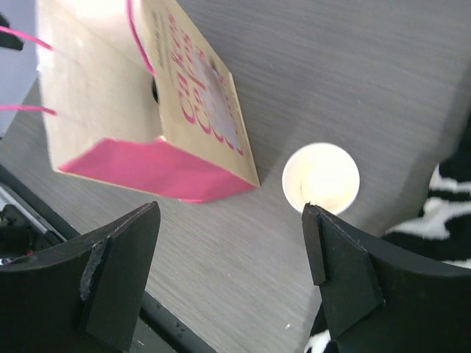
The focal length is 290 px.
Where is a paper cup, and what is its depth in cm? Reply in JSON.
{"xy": [321, 176], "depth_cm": 41.9}
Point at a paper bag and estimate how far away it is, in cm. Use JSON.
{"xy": [180, 147], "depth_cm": 23.2}
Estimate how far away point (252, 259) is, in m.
0.438
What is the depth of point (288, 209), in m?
0.435
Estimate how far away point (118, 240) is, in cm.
9.9
